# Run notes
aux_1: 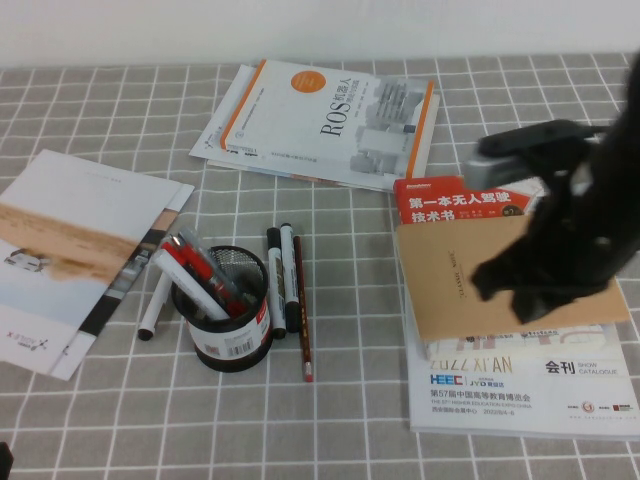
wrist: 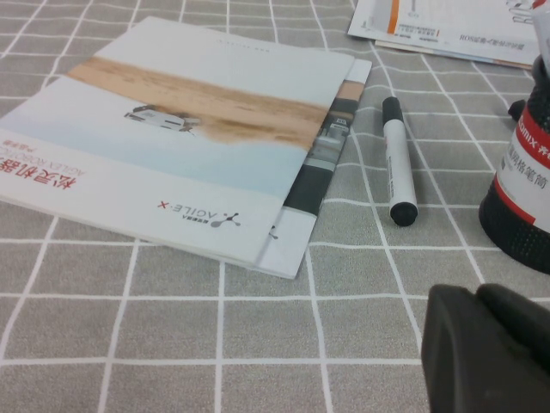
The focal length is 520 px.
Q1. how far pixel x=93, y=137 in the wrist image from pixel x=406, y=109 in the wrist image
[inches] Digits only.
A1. 9.3

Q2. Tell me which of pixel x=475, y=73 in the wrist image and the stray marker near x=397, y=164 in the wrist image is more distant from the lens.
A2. pixel x=475, y=73 in the wrist image

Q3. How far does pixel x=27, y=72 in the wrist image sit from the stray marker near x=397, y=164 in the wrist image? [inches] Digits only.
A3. 12.7

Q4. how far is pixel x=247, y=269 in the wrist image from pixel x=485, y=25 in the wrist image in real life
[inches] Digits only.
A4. 14.7

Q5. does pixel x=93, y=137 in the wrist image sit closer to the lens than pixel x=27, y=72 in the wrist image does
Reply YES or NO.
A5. YES

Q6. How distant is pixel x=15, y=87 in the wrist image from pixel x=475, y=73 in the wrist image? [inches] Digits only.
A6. 15.3

